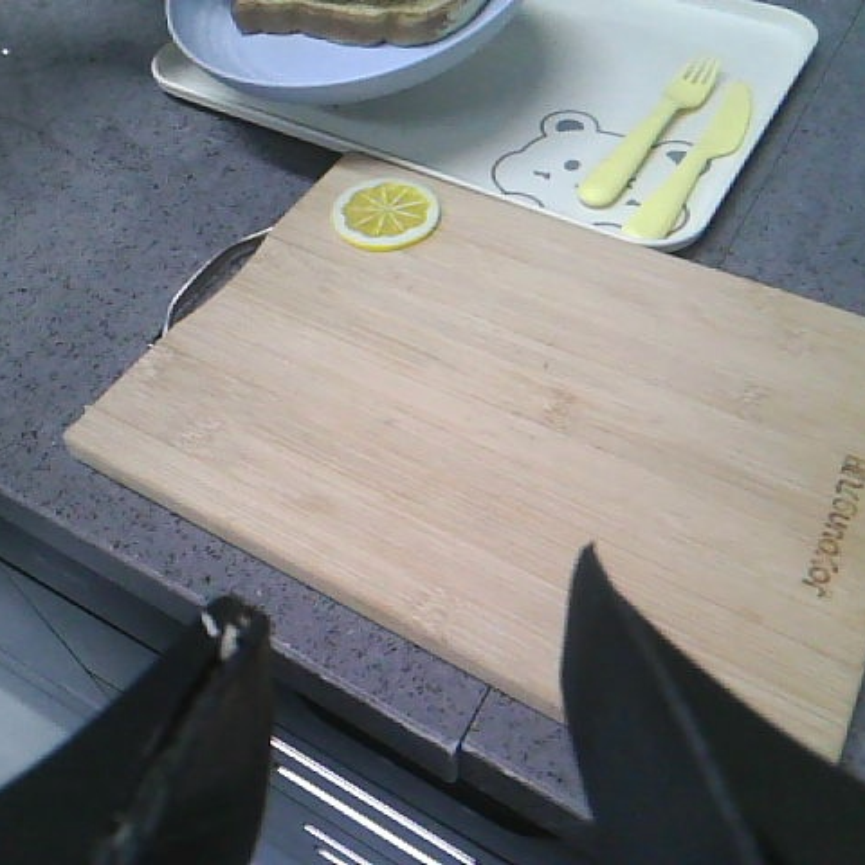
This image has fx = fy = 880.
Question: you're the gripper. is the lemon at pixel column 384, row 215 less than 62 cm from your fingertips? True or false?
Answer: True.

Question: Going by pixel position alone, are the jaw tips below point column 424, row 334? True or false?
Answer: True.

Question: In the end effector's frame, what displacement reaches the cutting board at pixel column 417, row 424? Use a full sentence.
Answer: The TCP reaches the cutting board at pixel column 417, row 424 after a tool-frame translation of 0.6 cm to the right, 7.1 cm down and 26.5 cm forward.

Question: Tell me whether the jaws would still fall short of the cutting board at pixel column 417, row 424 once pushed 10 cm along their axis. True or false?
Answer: True.

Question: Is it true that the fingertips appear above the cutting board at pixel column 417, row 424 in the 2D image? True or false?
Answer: False.

